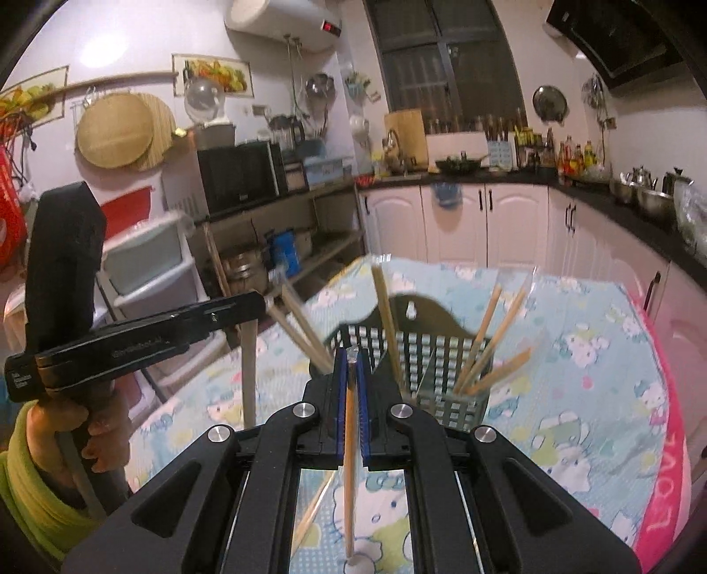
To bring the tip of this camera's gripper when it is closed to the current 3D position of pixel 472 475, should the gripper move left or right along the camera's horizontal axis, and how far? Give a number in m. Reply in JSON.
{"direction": "right", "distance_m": 0.032}

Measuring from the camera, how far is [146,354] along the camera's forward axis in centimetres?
9.5

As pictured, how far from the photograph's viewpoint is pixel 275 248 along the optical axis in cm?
119.4

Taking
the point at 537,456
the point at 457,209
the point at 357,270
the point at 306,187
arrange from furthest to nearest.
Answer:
the point at 457,209
the point at 306,187
the point at 357,270
the point at 537,456

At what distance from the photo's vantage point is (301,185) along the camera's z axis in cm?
128.0

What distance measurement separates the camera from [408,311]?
0.896 feet

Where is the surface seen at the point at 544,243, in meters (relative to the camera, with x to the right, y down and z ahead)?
(1.200, -0.289, 1.355)

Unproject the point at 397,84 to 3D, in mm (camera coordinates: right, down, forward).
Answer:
(408, -1826, 1885)

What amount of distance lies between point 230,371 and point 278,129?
4.001ft

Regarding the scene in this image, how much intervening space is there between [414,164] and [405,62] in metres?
1.031

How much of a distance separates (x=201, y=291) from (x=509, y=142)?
220.7cm

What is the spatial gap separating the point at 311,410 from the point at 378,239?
6.107 feet

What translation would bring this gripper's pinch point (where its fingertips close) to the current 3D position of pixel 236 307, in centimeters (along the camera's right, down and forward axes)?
(-7.0, -2.6, 2.4)

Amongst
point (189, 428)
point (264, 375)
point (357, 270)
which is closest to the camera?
point (189, 428)

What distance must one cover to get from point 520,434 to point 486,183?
5.016 ft

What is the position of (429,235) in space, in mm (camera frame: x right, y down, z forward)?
(514, -357, 1703)

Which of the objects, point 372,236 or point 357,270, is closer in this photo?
point 357,270

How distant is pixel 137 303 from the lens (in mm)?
653

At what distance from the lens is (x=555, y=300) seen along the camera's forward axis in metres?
0.455

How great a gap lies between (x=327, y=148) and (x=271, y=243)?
1189mm

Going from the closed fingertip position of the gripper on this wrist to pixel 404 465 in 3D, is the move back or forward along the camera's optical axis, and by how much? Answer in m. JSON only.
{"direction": "back", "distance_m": 0.065}

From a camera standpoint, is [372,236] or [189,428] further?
[372,236]

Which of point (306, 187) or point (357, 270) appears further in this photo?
point (306, 187)

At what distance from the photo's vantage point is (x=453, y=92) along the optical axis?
5.542 ft

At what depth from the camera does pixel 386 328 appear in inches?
11.11

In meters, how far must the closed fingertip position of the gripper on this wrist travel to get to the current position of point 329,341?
0.175

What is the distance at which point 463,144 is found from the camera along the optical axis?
5.830ft
